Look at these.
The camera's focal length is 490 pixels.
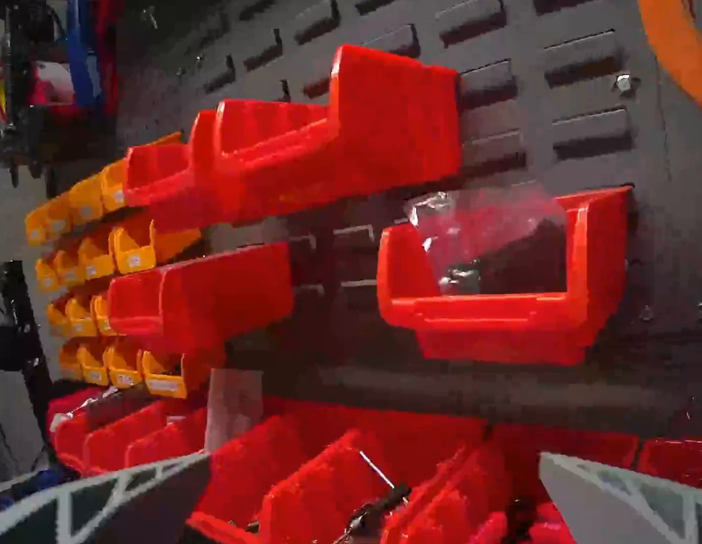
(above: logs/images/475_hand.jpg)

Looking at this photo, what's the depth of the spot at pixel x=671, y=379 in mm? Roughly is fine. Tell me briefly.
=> 312 millimeters, roughly.
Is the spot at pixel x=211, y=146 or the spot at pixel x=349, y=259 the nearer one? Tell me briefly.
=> The spot at pixel x=211, y=146.
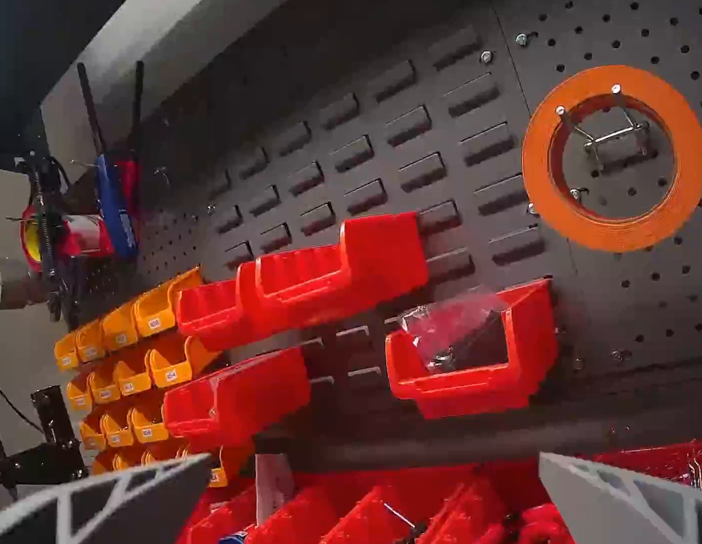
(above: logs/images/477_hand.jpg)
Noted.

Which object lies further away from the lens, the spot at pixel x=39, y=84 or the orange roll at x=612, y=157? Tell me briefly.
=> The spot at pixel x=39, y=84 is deeper.
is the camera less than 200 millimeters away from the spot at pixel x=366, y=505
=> nope
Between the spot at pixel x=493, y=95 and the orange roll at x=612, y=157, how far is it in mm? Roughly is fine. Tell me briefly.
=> Straight line: 126 millimeters.
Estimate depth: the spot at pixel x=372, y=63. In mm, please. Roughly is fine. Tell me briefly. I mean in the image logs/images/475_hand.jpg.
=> 274 millimeters or so.
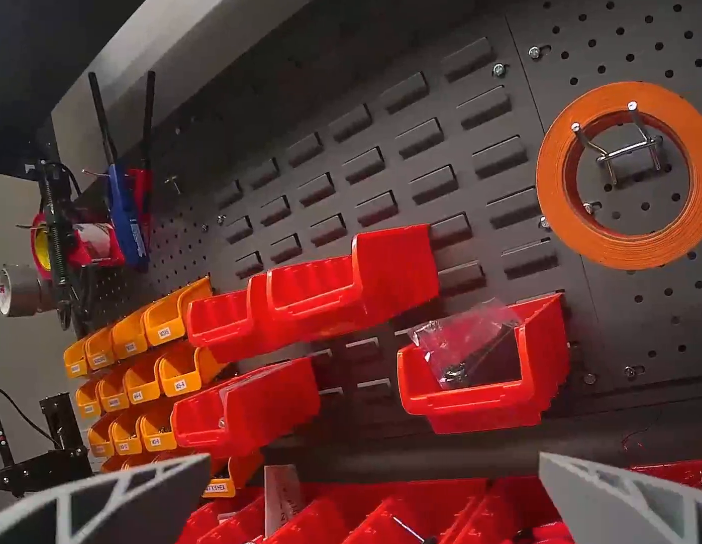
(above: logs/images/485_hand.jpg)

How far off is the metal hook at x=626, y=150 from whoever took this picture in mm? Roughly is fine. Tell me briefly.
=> It's about 398 millimeters away.
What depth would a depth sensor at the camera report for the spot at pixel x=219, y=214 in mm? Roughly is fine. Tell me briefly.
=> It's about 702 millimeters away.
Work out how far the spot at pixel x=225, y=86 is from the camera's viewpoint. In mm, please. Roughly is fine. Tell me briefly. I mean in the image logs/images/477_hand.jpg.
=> Depth: 657 millimeters.
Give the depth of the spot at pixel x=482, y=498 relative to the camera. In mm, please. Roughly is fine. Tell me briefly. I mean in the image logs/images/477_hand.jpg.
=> I'd say 414 millimeters.
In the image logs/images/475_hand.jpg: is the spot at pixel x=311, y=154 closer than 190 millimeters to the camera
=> nope
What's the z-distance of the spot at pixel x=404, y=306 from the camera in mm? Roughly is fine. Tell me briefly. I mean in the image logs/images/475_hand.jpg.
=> Approximately 242 millimeters.
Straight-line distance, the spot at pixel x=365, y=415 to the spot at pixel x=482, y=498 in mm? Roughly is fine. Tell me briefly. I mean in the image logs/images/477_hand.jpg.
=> ~203 millimeters
